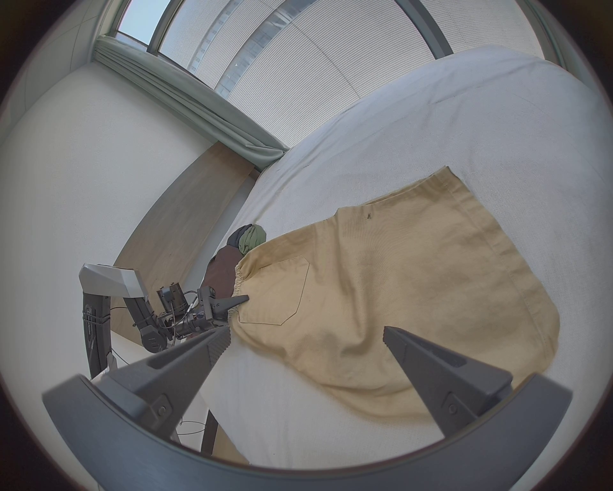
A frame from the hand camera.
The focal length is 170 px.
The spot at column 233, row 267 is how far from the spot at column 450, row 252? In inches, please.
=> Approximately 20.8 inches.
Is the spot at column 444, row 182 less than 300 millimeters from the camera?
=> yes
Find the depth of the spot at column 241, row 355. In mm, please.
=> That's 293 millimeters.
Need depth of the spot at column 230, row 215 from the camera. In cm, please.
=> It's about 109.4 centimeters away.
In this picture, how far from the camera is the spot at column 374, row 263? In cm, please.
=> Its depth is about 19.3 centimeters.
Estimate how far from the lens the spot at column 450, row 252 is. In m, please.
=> 0.141 meters.
